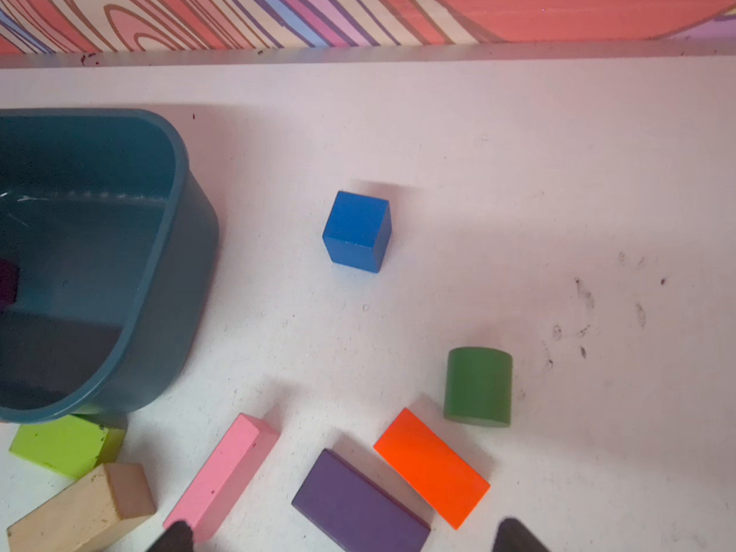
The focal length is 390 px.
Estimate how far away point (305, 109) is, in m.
0.289
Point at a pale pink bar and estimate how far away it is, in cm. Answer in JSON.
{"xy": [219, 484], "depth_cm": 18.9}
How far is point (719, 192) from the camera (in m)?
0.212
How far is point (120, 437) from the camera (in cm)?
23.4
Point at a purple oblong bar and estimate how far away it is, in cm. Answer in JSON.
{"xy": [370, 526], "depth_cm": 18.5}
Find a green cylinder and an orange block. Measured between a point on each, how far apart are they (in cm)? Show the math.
Green cylinder: pixel (480, 367), depth ≈ 18.1 cm
Orange block: pixel (414, 450), depth ≈ 19.1 cm
Offset in the image plane ≈ 4.8 cm
Depth offset = 19.1 − 18.1 = 1.0 cm
Straight-line distance = √(offset in the image plane² + depth offset²) = √(4.8² + 1.0²) = 4.9 cm
